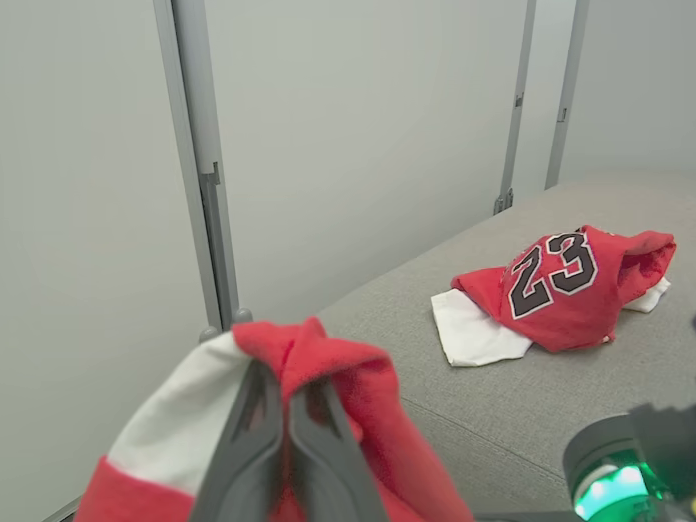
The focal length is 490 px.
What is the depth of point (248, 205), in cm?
80.8
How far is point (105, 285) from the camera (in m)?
0.665
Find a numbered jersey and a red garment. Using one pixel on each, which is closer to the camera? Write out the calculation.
Numbered jersey: pixel (588, 269), depth: about 44.4 cm
Red garment: pixel (432, 519), depth: about 10.5 cm
Depths: 10.5 < 44.4
Closer: red garment
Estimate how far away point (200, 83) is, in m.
0.672
